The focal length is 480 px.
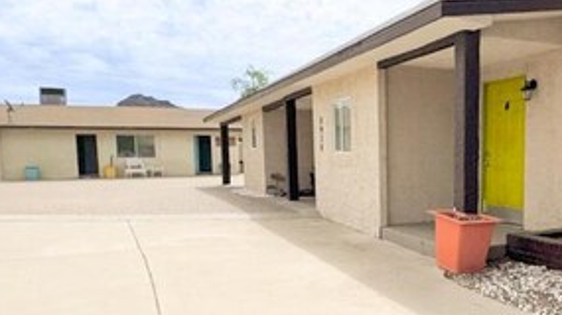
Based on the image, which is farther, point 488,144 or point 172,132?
point 172,132

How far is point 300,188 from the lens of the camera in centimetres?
1589

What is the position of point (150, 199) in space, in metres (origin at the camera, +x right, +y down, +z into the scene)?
(-3.65, 1.18, 16.03)

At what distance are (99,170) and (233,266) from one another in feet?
76.5

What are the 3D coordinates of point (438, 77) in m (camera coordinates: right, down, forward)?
(2.82, -1.42, 8.12)

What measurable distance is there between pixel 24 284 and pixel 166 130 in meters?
22.6

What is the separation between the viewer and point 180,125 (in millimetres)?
28610

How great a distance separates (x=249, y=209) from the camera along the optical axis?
12.7 m

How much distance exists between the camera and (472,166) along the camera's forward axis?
574 cm

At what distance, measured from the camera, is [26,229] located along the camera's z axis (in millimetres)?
10690

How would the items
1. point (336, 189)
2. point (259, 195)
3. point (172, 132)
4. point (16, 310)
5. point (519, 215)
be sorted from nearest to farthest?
point (16, 310) → point (519, 215) → point (336, 189) → point (259, 195) → point (172, 132)

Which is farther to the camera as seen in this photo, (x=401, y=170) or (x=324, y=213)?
(x=324, y=213)

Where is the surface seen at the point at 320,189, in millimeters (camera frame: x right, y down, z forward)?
(998, 702, 11129)

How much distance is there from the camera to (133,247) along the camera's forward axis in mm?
8309

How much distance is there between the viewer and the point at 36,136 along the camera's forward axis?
91.6ft

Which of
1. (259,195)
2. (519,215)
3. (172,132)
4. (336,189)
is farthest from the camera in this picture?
(172,132)

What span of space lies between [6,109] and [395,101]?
2650 cm

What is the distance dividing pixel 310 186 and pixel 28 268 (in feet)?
31.1

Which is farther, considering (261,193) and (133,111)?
(133,111)

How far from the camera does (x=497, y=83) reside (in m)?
7.34

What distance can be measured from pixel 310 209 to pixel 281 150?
4.43m

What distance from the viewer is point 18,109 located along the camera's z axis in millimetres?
29721

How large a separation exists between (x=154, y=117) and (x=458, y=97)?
83.7 feet
